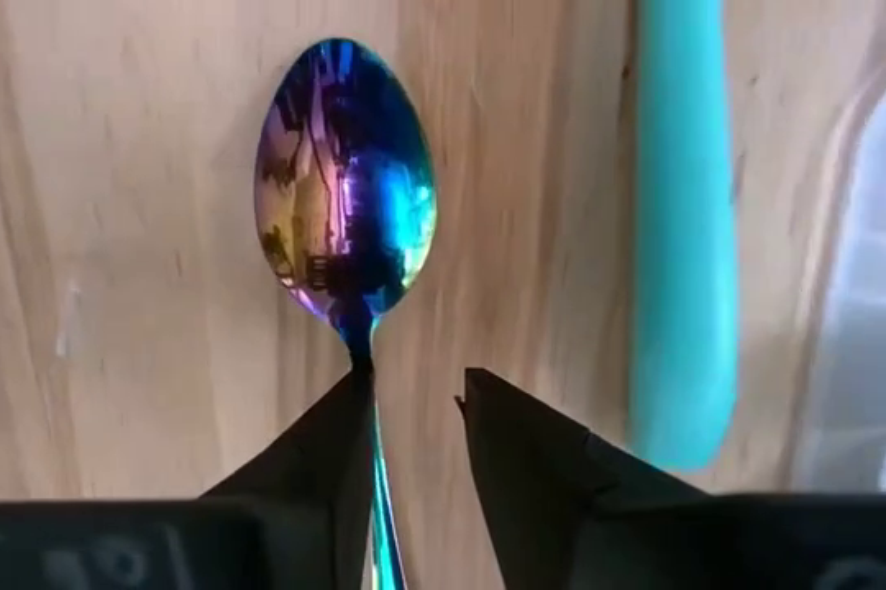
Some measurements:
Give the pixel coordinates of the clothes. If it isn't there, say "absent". absent
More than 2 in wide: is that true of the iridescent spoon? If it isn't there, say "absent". no
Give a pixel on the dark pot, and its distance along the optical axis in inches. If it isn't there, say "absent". absent
